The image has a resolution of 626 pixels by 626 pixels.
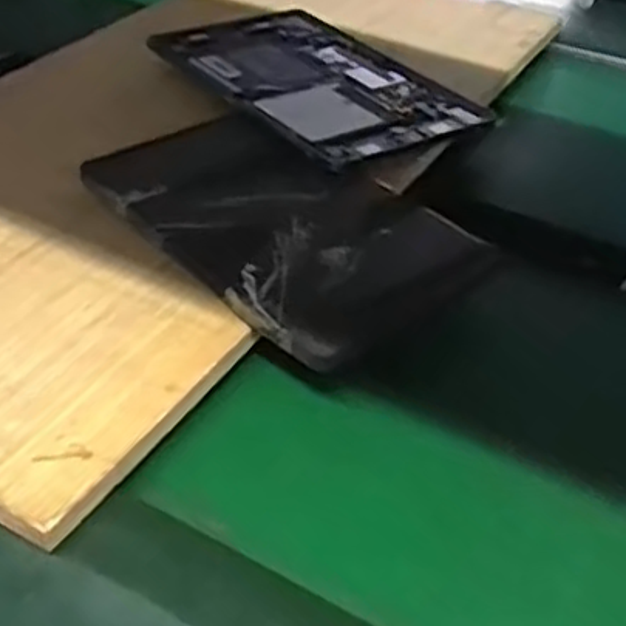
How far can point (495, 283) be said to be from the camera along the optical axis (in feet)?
2.031

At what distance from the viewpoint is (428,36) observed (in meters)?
0.851

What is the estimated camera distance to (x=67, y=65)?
2.454 feet

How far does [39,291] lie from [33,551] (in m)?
0.165

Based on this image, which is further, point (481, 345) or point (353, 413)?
point (481, 345)

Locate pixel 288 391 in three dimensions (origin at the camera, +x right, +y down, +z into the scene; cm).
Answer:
(-1.4, 4.3, 51.4)

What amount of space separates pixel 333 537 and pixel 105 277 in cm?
21.3

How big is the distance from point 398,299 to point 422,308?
0.016m

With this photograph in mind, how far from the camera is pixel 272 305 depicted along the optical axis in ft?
1.699

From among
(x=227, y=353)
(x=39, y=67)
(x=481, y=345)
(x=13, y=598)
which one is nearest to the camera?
(x=13, y=598)

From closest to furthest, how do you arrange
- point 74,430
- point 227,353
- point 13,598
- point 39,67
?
point 13,598 < point 74,430 < point 227,353 < point 39,67

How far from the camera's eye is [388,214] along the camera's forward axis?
0.610 m

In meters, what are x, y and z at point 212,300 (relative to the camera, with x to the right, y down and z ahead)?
(-0.058, -0.007, 0.538)

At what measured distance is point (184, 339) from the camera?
0.512 metres

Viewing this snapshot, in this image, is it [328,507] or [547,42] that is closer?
[328,507]

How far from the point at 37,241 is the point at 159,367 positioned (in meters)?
0.147

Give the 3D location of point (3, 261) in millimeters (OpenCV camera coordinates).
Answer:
(-186, -31, 559)

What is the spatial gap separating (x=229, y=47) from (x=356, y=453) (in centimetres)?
43.7

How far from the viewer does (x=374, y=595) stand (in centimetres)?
42.0

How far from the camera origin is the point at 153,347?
1.658ft

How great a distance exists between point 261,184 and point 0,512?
27.5 centimetres

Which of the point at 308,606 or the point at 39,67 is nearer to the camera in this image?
the point at 308,606

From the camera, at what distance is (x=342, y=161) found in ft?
2.120
